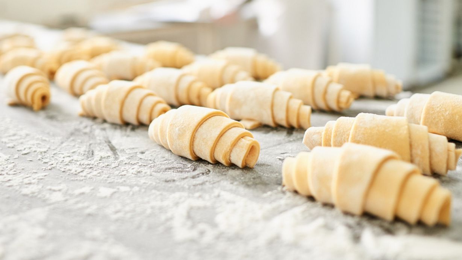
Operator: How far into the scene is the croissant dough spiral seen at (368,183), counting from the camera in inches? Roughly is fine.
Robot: Roughly 18 in from the viewpoint.
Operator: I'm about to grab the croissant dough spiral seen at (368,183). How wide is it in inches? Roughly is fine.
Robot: Looks like 2 in.
